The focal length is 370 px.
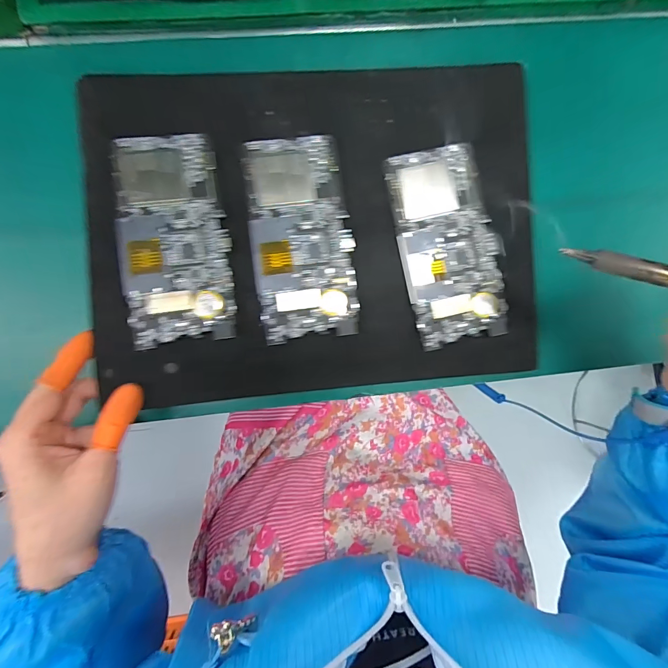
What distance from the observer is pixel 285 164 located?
0.920 ft

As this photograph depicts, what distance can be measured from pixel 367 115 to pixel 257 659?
38.0 cm

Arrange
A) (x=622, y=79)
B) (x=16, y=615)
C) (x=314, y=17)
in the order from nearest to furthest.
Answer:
(x=16, y=615) < (x=314, y=17) < (x=622, y=79)

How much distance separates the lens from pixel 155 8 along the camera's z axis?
27.5cm

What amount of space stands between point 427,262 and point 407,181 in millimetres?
66

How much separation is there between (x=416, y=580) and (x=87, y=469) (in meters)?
0.226

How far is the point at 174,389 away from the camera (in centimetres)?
27.6

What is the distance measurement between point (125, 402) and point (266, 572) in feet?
0.657

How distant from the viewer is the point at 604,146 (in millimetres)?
437

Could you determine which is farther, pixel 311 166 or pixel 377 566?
pixel 311 166

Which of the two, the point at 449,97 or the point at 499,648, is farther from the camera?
the point at 449,97

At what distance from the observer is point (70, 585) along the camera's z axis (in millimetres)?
239

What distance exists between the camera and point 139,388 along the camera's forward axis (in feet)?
0.867

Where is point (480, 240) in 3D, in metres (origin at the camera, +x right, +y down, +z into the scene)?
(0.118, -0.075, 0.294)

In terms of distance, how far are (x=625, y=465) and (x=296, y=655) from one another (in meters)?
0.286

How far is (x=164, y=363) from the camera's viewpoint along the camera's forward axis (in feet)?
0.887

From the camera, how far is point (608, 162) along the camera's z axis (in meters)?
0.439

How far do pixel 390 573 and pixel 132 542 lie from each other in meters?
0.203

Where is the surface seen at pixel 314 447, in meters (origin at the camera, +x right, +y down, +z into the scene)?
(-0.022, 0.129, 0.416)

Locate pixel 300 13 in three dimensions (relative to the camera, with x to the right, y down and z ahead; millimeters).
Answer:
(-26, -247, 282)

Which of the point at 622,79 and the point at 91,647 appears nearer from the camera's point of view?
the point at 91,647

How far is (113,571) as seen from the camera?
0.260 meters

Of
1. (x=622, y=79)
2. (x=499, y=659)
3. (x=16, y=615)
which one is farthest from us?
(x=622, y=79)
